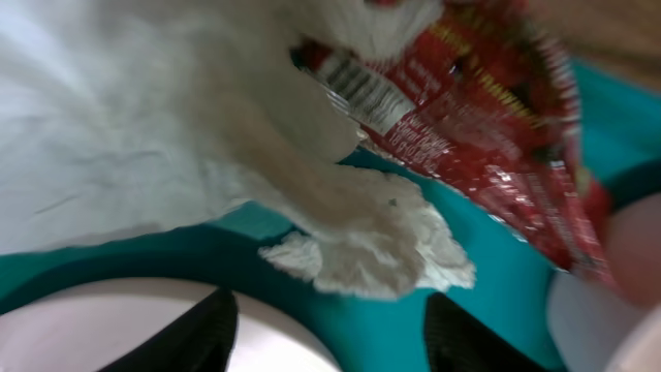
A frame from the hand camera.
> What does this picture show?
A close-up shows a crumpled whitish piece of material and a shiny red wrapper on a teal surface, with rounded white objects nearby and two dark gripper tips at the bottom edge.
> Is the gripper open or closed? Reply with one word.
Open
> how far away is the spot at x=318, y=168 from the camera in this shot
0.116 m
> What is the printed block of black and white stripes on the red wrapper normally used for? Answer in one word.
Scanning
> I'm checking: the spot at x=593, y=350 further than 0.069 m from the camera?
Yes
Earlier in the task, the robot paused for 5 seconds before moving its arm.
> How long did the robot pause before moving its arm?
The robot paused for 5 seconds.
